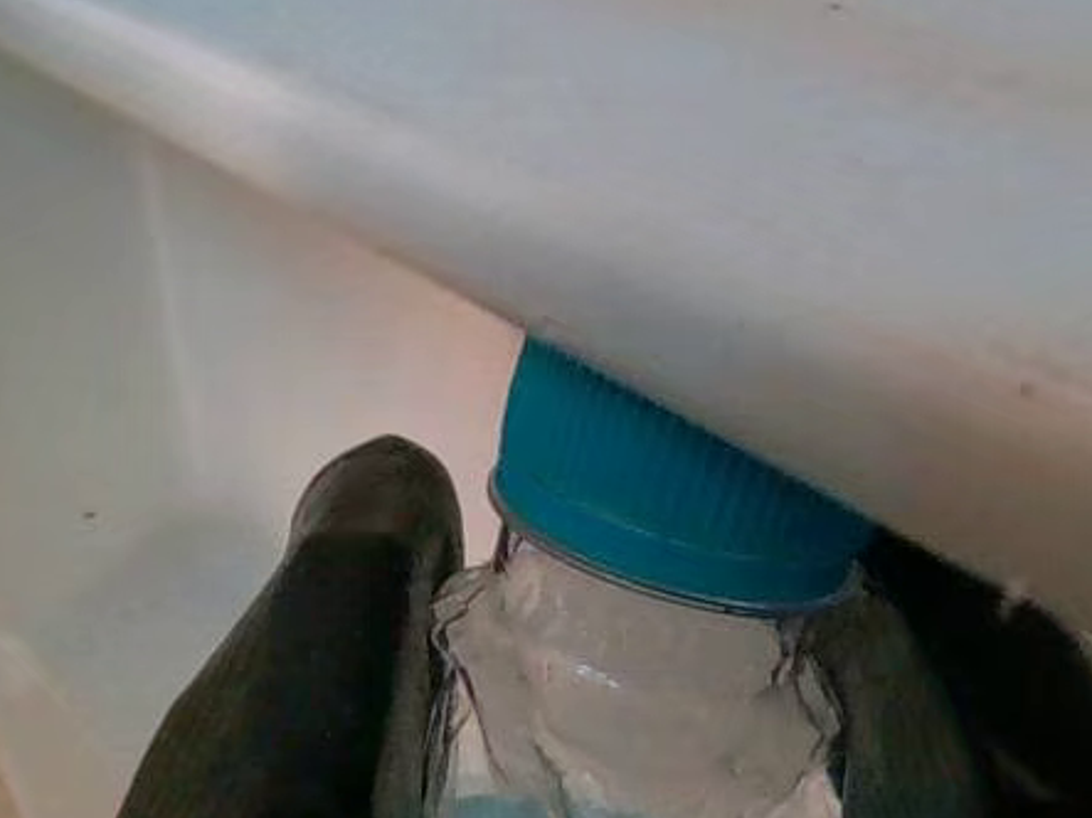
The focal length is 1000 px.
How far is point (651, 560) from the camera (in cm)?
7.2
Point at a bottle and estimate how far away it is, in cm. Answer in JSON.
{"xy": [578, 777], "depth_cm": 7.9}
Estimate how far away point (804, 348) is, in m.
0.078
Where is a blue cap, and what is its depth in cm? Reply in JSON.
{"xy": [610, 481], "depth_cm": 7.1}
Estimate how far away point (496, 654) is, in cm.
7.8
